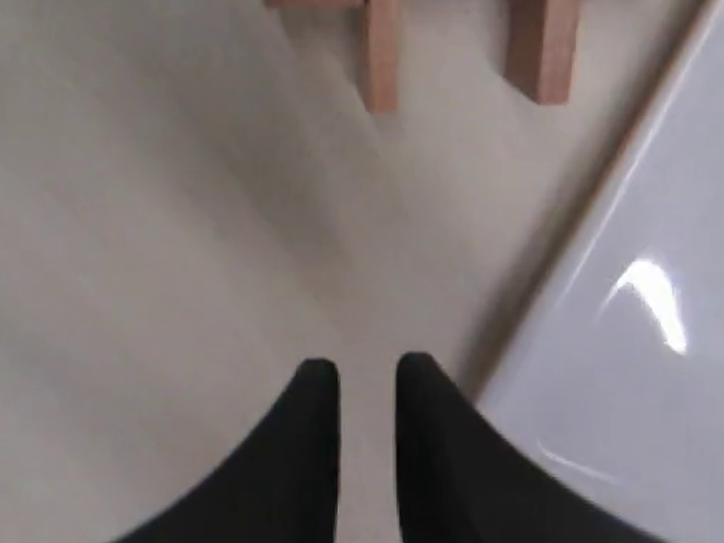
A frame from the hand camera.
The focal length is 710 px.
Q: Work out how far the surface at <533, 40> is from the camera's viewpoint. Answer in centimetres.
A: about 13.7 cm
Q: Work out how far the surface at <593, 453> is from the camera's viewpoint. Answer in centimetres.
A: about 19.1 cm
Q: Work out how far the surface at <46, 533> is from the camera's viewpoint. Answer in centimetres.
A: about 19.8 cm
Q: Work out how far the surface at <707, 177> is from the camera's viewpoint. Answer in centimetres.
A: about 16.1 cm
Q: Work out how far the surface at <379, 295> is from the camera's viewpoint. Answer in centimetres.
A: about 17.2 cm
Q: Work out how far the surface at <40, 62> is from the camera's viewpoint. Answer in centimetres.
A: about 14.8 cm
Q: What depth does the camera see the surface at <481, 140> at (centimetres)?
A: about 15.8 cm
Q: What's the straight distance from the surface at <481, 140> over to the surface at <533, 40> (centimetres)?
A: about 2.7 cm
